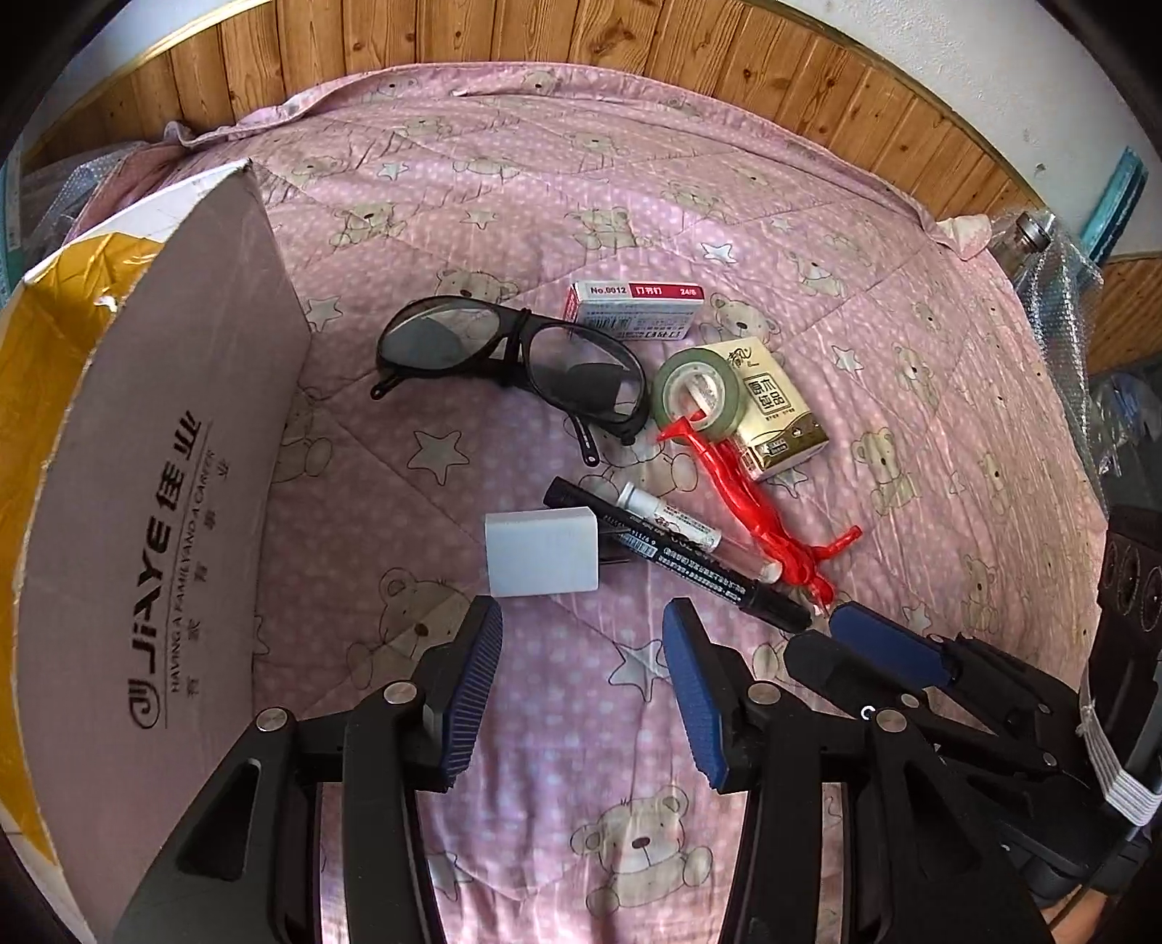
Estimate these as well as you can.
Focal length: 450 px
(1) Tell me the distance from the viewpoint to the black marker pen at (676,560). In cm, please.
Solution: Roughly 19 centimeters.
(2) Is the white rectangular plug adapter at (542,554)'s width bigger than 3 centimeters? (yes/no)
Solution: Yes
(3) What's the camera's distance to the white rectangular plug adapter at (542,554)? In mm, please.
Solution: About 166 millimeters from the camera.
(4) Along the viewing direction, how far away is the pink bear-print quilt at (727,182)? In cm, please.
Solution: The depth is 36 centimeters.
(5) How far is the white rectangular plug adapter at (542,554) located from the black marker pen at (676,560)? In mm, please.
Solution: Roughly 59 millimeters.
